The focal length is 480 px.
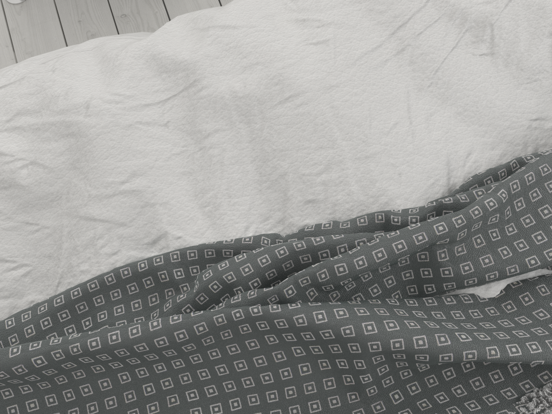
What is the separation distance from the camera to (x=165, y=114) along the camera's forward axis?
0.68 metres

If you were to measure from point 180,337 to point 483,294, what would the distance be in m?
0.35

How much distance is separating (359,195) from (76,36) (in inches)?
41.8

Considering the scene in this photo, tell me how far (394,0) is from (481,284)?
1.34ft

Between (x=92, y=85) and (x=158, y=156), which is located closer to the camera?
(x=158, y=156)

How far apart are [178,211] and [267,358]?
22 cm

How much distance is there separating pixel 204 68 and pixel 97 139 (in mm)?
177

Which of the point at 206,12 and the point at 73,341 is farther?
the point at 206,12

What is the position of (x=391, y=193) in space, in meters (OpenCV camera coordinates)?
(0.14, -0.02, 0.59)

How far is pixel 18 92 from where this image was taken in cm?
72

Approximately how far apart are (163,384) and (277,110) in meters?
0.37

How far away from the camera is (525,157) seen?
1.99 ft

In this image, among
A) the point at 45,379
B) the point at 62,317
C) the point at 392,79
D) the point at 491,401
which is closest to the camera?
the point at 491,401

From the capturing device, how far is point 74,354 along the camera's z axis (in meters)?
0.51

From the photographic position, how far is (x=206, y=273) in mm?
565

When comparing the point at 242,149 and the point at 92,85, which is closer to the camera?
the point at 242,149

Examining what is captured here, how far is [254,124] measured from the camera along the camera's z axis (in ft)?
2.13

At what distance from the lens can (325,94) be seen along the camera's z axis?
633 millimetres

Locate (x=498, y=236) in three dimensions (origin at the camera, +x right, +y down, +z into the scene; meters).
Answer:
(0.25, 0.03, 0.54)

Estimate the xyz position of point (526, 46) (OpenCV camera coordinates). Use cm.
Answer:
(34, -22, 65)

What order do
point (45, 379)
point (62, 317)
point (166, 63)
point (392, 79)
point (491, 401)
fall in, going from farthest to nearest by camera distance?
point (166, 63), point (392, 79), point (62, 317), point (45, 379), point (491, 401)

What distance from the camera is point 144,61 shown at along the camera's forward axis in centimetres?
70

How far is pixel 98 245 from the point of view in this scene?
62cm
